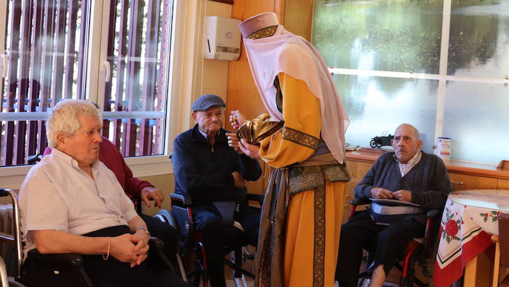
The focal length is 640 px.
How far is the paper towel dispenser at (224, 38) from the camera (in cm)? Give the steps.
Edge pixels: (221, 16), (221, 60)
True size ≈ 33.8 cm
Size in pixels = 60 - 16 = 44 px
Distance = focal length * true size / size in pixels = 640 * 33.8 / 44 = 491.6 cm
